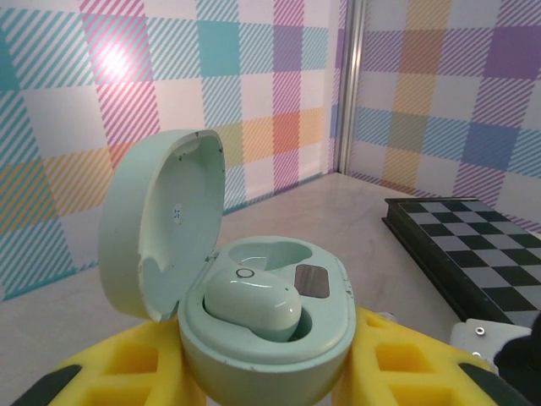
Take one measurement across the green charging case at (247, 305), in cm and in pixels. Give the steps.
True size: about 5.8 cm
Endpoints: (115, 168), (329, 389)
Apparent size = sqrt((329 - 115)^2 + (389 - 168)^2) = 308 px
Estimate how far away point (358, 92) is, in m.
0.851
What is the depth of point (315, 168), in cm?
88.3
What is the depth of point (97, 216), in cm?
51.4
